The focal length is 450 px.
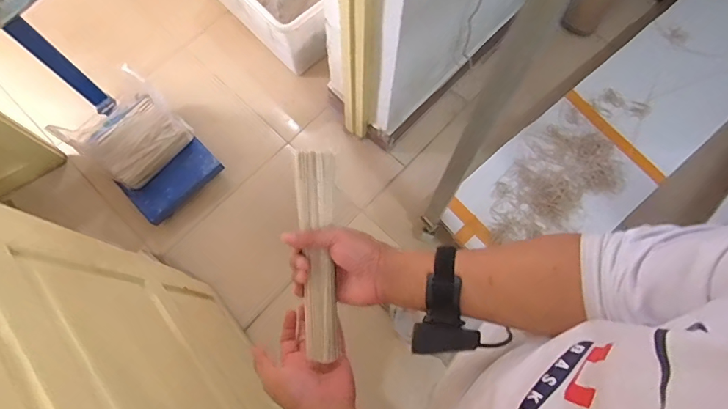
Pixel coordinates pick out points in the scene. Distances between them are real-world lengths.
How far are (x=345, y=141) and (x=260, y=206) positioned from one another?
1.303ft

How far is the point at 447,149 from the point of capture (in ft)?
5.703

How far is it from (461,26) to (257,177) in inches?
34.21

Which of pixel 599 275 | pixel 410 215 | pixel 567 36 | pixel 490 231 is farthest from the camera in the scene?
pixel 567 36

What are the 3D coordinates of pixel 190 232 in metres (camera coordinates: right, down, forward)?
(-0.606, 0.099, 1.560)

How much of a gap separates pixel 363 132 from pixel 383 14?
638mm

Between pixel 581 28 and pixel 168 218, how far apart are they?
1751 millimetres

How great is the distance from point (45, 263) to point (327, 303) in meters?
0.445

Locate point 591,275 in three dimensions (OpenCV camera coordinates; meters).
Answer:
(0.209, 0.065, 0.410)

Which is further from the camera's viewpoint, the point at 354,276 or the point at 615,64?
the point at 615,64

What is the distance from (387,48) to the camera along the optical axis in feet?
3.790

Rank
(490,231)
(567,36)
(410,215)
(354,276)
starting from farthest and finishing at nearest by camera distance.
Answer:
(567,36) → (410,215) → (490,231) → (354,276)

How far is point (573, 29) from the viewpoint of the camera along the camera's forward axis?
5.925 ft

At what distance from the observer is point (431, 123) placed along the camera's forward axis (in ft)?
5.667

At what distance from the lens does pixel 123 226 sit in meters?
1.523

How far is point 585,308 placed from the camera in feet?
1.347

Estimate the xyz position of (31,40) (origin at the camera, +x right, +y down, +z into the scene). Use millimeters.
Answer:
(-968, -477, 1300)

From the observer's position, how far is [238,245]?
5.267 ft

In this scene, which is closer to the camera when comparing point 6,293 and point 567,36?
point 6,293

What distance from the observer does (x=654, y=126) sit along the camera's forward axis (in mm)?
1792

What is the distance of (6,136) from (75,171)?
0.884ft

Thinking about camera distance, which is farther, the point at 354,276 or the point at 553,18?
the point at 553,18

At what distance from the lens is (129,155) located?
142.9 centimetres
